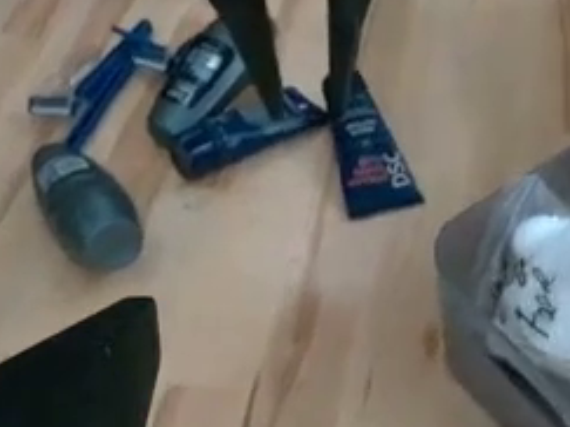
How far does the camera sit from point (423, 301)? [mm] 407 mm
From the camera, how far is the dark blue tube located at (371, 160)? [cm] 45.8 cm
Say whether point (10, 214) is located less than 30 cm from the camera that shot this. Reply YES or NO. NO
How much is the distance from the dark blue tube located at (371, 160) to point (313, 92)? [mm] 90 mm
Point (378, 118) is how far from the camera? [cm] 47.2 cm
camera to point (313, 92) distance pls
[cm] 52.4 cm
